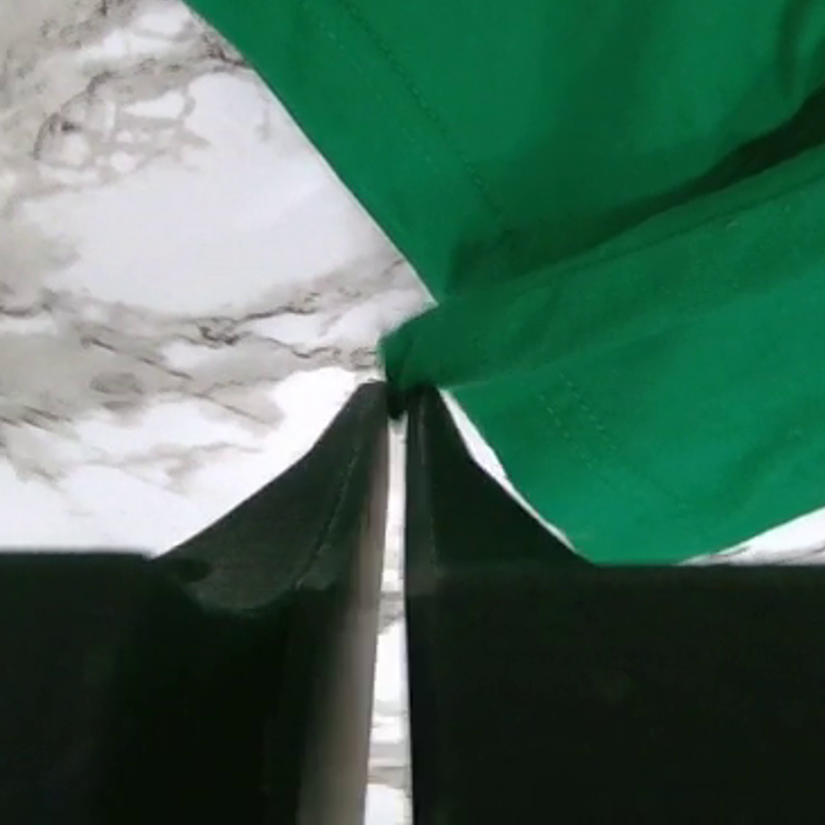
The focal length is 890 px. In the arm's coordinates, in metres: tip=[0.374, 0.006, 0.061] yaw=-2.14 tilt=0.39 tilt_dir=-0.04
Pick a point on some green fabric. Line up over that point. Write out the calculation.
Green fabric: pixel (724, 59)
Where the gripper would land: (443, 291)
Offset right in the image ≈ 0.049 m
Offset up in the image ≈ 0.050 m
Image right, in the arm's axes = (cos(yaw), sin(yaw)) = (cos(-2.14), sin(-2.14)) = (-0.539, -0.842)
Image up, in the arm's axes = (-sin(yaw), cos(yaw)) = (0.842, -0.539)
Move = offset right × image right + offset up × image up = 0.049 × (-0.539, -0.842) + 0.050 × (0.842, -0.539) = (0.016, -0.068) m
New position = tip + move = (0.374, 0.006) + (0.016, -0.068) = (0.390, -0.062) m
Length of the move = √(0.016² + (-0.068)²) = 0.070 m
Lined up to begin with (within 0.02 m)? 0.070 ≥ 0.02, so no
